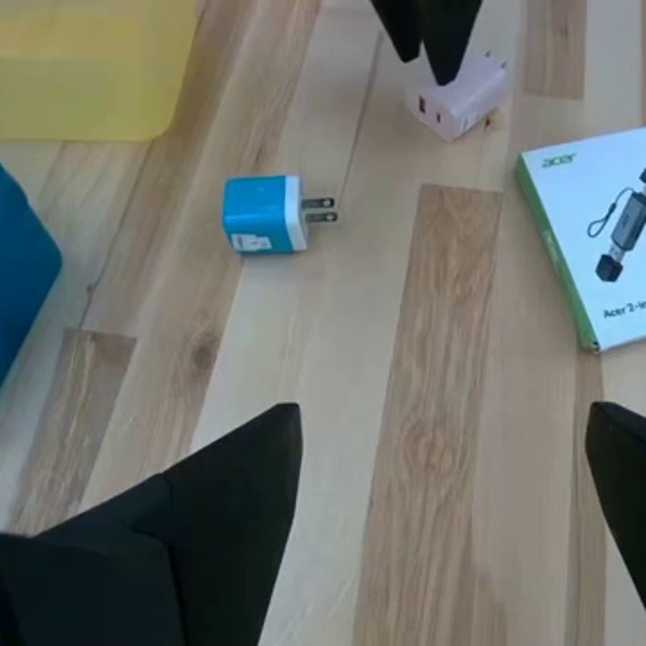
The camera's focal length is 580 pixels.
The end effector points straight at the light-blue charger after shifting 7.5cm left and 1.1cm up.
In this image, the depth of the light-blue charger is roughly 28.9cm.
